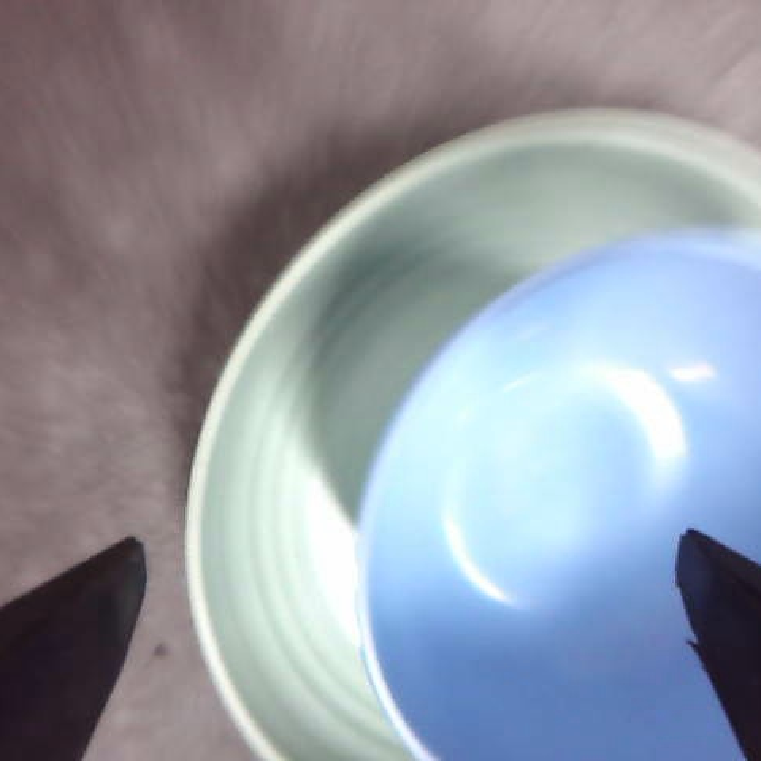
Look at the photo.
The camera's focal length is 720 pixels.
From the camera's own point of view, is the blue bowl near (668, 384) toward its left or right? right
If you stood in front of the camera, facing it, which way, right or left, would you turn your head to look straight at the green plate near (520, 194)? left
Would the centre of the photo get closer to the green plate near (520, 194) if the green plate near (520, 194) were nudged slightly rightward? no
